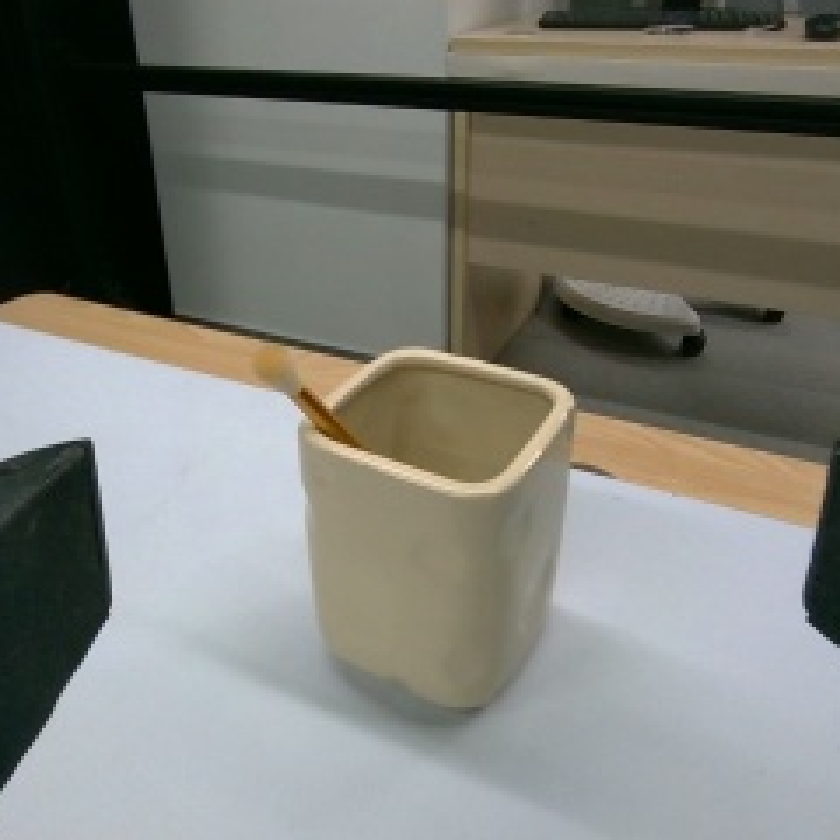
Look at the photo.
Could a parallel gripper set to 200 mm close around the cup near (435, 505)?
yes
